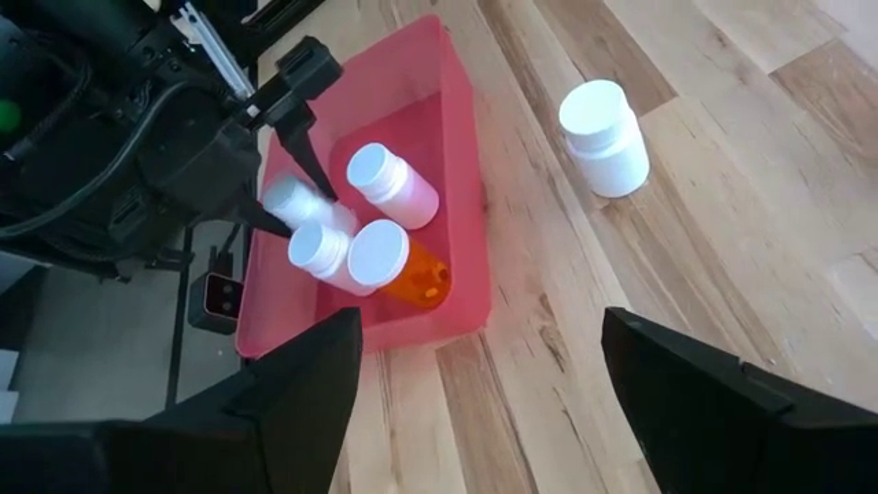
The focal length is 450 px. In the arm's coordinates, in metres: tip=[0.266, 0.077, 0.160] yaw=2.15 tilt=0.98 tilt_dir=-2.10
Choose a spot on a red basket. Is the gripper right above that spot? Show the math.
Red basket: at (398, 103)
Going straight down, the gripper lands at: (645, 408)
Error right in the image ≈ -0.165 m
Error up in the image ≈ 0.290 m
Image right, in the arm's axes = (cos(yaw), sin(yaw)) = (cos(2.15), sin(2.15)) = (-0.547, 0.837)
Image up, in the arm's axes = (-sin(yaw), cos(yaw)) = (-0.837, -0.547)
Move = error right * image right + error up * image up = -0.165 * (-0.547, 0.837) + 0.290 * (-0.837, -0.547) = (-0.152, -0.297) m
New position = tip + move = (0.266, 0.077) + (-0.152, -0.297) = (0.114, -0.220) m
Length of the move = sqrt((-0.152)^2 + (-0.297)^2) = 0.334 m
Lined up (within 0.02 m)? 0.334 >= 0.02, so no
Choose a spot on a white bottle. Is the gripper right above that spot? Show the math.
White bottle: at (596, 115)
Going straight down, the gripper lands at: (645, 408)
Error right in the image ≈ 0.017 m (measured parallel to the ground, though from here the point appears left of the landing spot)
Error up in the image ≈ 0.138 m
Image right, in the arm's axes = (cos(yaw), sin(yaw)) = (cos(2.15), sin(2.15)) = (-0.547, 0.837)
Image up, in the arm's axes = (-sin(yaw), cos(yaw)) = (-0.837, -0.547)
Move = error right * image right + error up * image up = 0.017 * (-0.547, 0.837) + 0.138 * (-0.837, -0.547) = (-0.125, -0.061) m
New position = tip + move = (0.266, 0.077) + (-0.125, -0.061) = (0.141, 0.016) m
Length of the move = sqrt((-0.125)^2 + (-0.061)^2) = 0.139 m
Lined up (within 0.02 m)? 0.139 >= 0.02, so no
